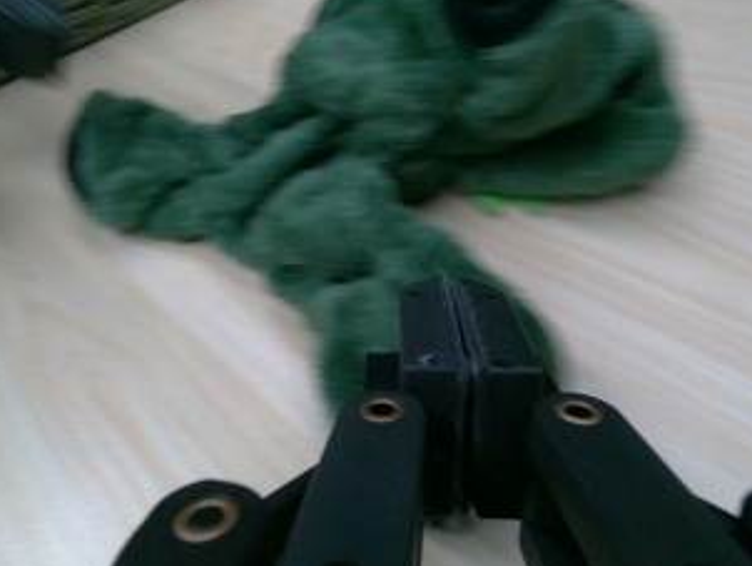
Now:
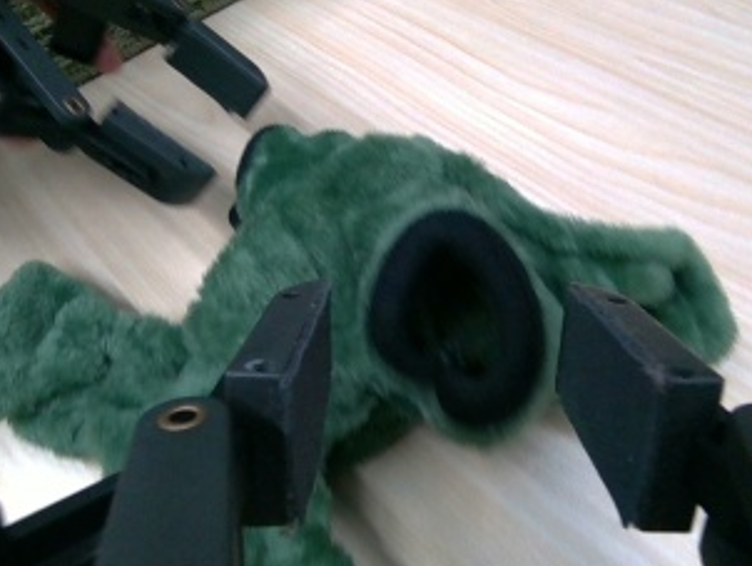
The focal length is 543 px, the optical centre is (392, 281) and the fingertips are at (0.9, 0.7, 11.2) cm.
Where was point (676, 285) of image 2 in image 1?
[614, 91]
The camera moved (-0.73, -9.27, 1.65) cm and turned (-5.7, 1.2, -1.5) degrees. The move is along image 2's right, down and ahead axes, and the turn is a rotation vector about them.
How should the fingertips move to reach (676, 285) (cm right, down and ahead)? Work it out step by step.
In image 1: (614, 91)
Lens distortion: small
Without the rotation = (614, 91) rotated by (5.7, -1.2, 1.5) degrees = (615, 36)
Disparity in y = 36 − 285 = -249 px
Pixels from centre = 36 − 281 = -245 px
Depth = (focal length × move down − pixels from centre × move ahead) / disparity = (543 × (-9.27) − (-245) × 1.65) / (-249) = (-5033.61 − (-404.25)) / (-249) = -4629.36 / (-249) = 18.6 cm
Right of the camera = (x − centre x) × depth / focal length = (676 − 392) × 18.6 / 543 = 9.7 cm
Down from the camera = (y − centre y) × depth / focal length = (285 − 281) × 18.6 / 543 = 0.1 cm
From the fingertips = (right, down, depth) − fingertips = (9.7, 0.1, 18.6) − (0.9, 0.7, 11.2) = (8.8, -0.6, 7.4) cm
Is that point where the fingertips would close? no
